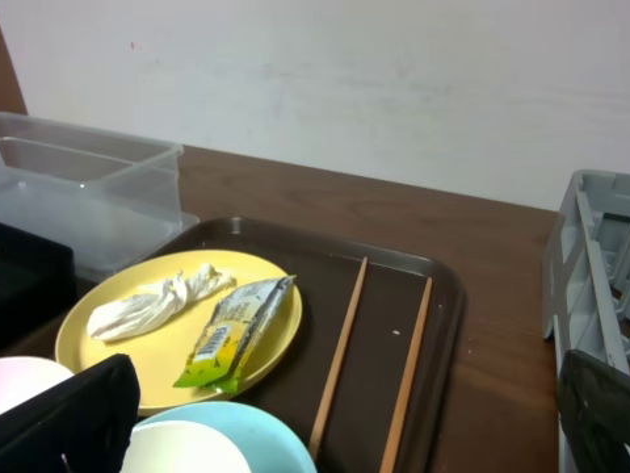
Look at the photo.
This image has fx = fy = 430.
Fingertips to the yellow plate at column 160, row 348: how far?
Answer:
It measures 27.8 centimeters.
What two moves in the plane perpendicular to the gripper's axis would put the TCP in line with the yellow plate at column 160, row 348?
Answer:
The gripper should go 13.9 centimeters to the left and 14.7 centimeters down.
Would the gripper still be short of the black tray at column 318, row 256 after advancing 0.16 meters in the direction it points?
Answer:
yep
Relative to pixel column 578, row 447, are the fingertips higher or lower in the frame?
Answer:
The fingertips are higher in the frame.
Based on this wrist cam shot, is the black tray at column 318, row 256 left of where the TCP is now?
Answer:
yep
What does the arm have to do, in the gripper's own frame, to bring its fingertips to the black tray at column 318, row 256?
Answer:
The hand-frame displacement from the fingertips to the black tray at column 318, row 256 is 2.4 centimeters to the left, 13.7 centimeters down and 32.9 centimeters forward.
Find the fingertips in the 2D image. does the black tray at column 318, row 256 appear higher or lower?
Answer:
In the 2D image, the black tray at column 318, row 256 appears higher than the fingertips.
